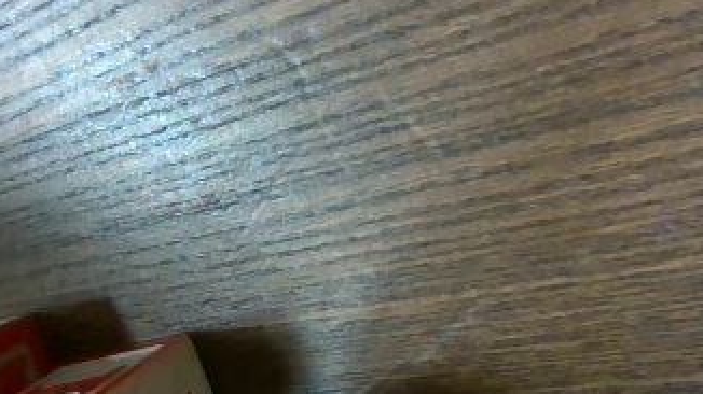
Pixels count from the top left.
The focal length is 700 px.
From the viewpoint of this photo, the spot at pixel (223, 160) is 0.102 metres away.
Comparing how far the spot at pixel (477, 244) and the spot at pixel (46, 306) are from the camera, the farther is the spot at pixel (46, 306).
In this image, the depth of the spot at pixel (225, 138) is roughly 0.101 metres.
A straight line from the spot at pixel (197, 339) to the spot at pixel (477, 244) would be 0.048 metres long.
